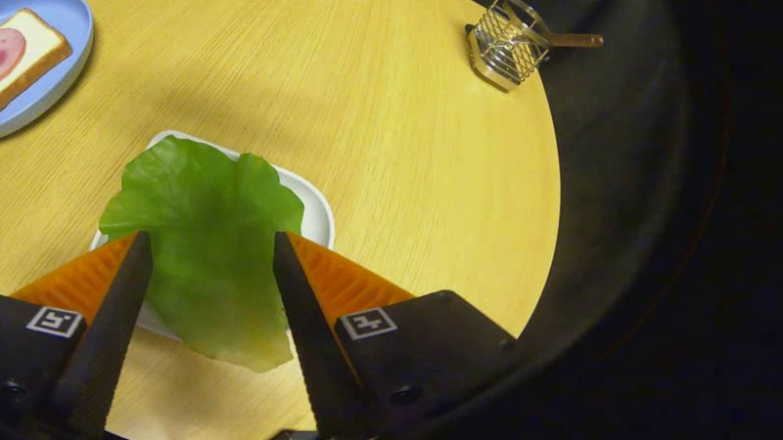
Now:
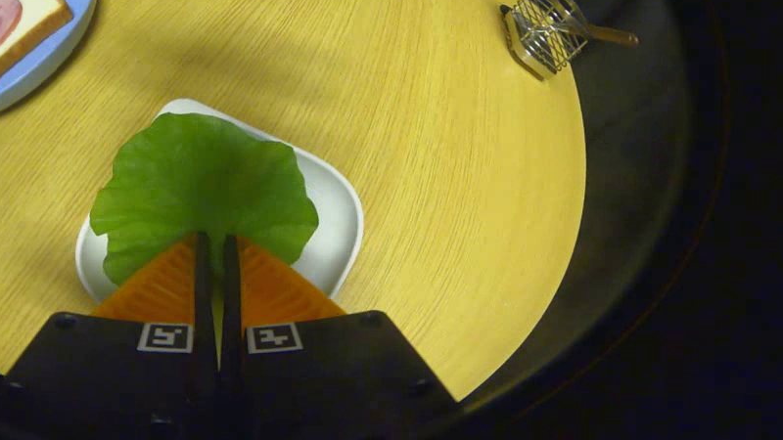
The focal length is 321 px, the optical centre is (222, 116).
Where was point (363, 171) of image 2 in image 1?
[327, 181]
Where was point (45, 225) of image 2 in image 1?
[50, 232]
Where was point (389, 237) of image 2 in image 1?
[354, 237]
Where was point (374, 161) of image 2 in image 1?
[337, 173]
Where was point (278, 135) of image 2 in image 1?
[252, 153]
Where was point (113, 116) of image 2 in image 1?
[110, 139]
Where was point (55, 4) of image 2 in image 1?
[55, 40]
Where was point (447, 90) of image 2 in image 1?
[407, 108]
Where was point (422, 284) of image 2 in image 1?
[391, 279]
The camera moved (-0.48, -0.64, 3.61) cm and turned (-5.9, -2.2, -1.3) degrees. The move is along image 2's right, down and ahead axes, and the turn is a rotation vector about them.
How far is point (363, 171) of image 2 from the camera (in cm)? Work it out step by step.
Same point in image 1: (327, 181)
Lens distortion: too large to triangulate
Depth by eye ≈ 19.0 cm
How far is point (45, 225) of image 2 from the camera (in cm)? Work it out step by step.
Same point in image 1: (50, 232)
Lens distortion: too large to triangulate
Depth by eye ≈ 17.0 cm
